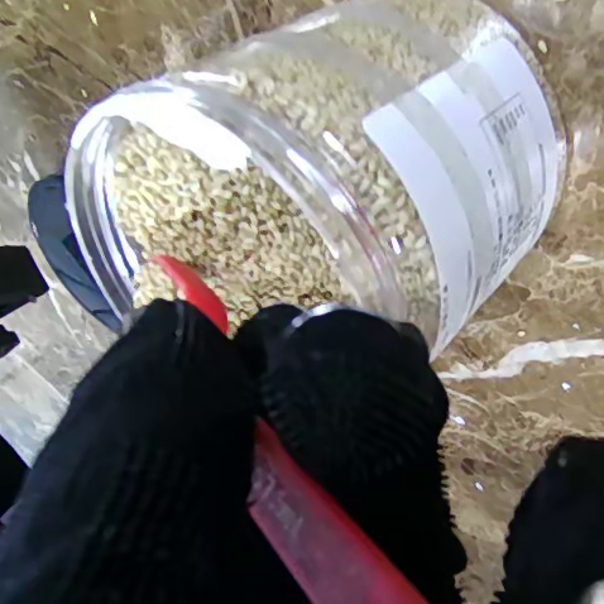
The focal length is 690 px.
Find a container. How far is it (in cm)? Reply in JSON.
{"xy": [332, 166], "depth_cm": 11.9}
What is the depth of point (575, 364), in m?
0.219
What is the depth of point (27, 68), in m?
0.283
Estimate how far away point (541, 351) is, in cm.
22.3
